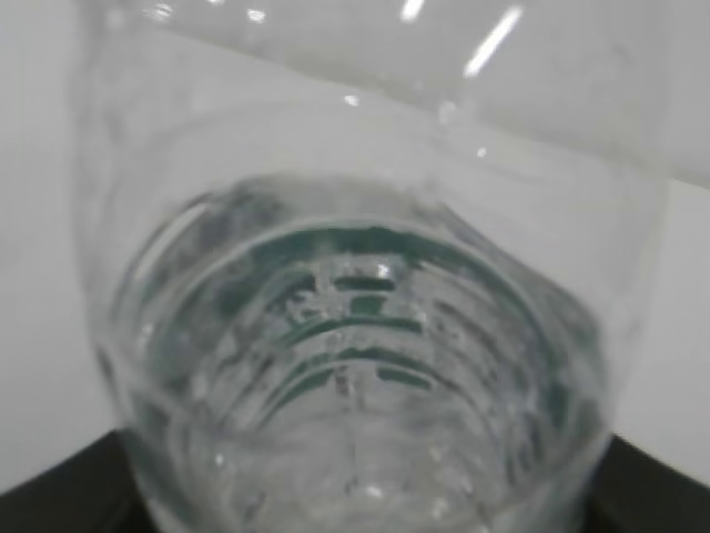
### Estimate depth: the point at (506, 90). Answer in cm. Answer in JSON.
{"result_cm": 36.1}

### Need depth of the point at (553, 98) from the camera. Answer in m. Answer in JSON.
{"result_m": 0.358}

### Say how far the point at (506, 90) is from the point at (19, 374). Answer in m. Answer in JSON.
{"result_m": 0.312}

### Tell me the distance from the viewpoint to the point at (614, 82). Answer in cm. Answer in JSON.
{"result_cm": 34.4}

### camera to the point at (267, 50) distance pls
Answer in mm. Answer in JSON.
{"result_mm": 376}

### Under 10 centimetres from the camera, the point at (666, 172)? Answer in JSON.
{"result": false}

